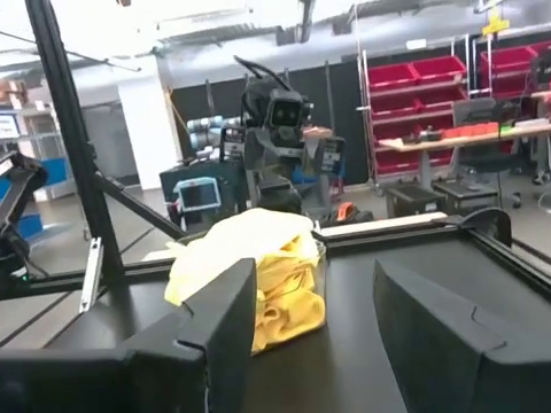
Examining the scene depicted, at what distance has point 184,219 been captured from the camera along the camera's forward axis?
2.925m

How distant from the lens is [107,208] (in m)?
0.746

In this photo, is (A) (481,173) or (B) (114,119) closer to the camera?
(A) (481,173)

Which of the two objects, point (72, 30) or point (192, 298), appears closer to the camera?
point (192, 298)

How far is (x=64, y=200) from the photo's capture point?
5058mm

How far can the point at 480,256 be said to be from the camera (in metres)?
0.645

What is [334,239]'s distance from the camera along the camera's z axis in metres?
0.803

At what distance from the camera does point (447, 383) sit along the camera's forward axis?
0.220 ft

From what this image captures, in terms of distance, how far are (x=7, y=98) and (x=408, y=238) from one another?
13.101 feet

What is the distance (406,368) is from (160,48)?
18.153ft

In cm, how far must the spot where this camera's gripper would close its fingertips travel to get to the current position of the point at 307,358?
37.9

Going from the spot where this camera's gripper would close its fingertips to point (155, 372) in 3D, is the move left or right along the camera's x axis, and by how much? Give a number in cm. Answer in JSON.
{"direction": "left", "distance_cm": 2.5}

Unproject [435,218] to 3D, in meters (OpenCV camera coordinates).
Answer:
(0.353, 0.027, 0.810)

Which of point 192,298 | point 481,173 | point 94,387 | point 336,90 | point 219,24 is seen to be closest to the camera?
point 94,387

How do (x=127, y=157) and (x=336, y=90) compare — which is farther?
(x=127, y=157)

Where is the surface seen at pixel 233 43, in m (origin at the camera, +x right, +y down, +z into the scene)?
(-0.550, -2.145, 4.872)

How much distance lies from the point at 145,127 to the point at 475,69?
4206mm

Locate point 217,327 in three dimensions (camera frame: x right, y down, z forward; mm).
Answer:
(-10, 21, 64)

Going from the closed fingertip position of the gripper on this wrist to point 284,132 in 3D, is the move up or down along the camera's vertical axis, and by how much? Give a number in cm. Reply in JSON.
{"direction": "up", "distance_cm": 12.6}

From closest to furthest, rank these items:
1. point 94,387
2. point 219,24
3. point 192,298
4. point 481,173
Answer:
1. point 94,387
2. point 192,298
3. point 481,173
4. point 219,24

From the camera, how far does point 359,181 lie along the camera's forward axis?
435.9 cm

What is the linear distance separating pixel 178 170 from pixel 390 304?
2.847 meters

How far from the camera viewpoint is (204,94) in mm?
4441

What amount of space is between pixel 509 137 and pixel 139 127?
4.374 m

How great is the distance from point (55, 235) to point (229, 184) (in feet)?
9.005

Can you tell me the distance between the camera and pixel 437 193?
2.472m

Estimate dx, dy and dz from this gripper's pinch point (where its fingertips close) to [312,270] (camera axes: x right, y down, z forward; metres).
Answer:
(0.037, 0.066, 0.383)
